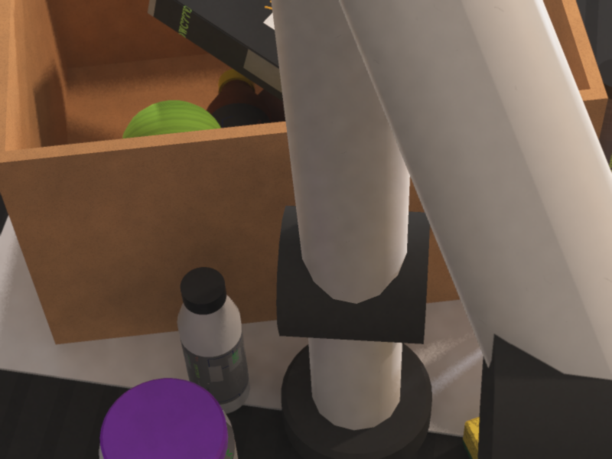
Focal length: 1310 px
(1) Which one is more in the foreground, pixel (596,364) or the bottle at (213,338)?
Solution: I'd say pixel (596,364).
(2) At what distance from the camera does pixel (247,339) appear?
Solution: Roughly 100.9 cm.
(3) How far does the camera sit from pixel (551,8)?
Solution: Maybe 93.6 cm.
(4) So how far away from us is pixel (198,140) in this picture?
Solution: It's about 84.1 cm away.
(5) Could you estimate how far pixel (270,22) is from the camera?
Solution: I'd say 93.9 cm.
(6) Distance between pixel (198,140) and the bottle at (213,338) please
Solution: I'd say 14.0 cm.
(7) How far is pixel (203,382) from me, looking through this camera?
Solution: 93.6 cm, roughly.
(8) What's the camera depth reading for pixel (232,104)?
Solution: Its depth is about 101.2 cm.
